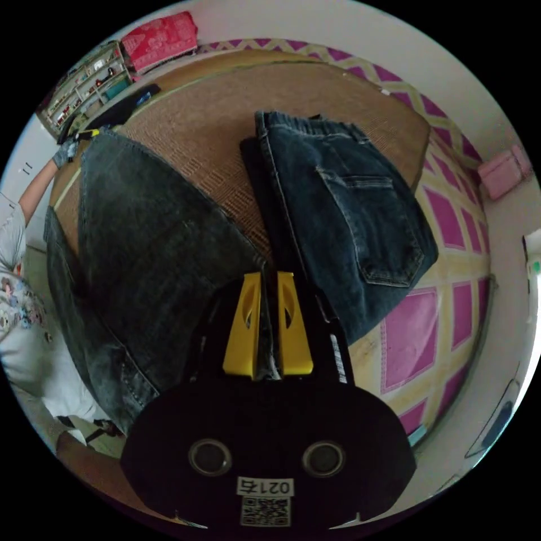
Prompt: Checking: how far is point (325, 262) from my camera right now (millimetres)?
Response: The camera is 209 mm from point (325, 262).

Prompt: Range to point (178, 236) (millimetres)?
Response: Point (178, 236) sits about 255 mm away.

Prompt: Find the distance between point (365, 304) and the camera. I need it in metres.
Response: About 0.209 m from the camera.

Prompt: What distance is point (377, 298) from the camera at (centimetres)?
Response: Approximately 21.2 cm.

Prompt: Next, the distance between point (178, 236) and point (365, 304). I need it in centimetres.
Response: About 32.8 cm apart.

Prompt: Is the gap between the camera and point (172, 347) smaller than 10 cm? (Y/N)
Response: N

